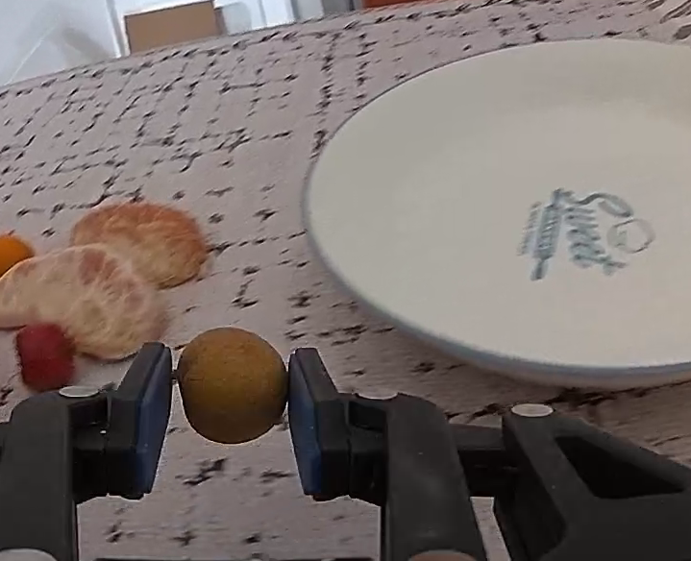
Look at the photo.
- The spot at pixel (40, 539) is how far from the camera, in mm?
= 61
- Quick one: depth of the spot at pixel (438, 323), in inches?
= 7.4
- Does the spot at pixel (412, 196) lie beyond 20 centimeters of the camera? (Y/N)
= Y
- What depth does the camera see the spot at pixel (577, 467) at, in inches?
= 3.4
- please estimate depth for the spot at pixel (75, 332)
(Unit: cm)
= 25.6
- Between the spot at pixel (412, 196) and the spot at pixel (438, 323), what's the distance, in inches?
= 3.9
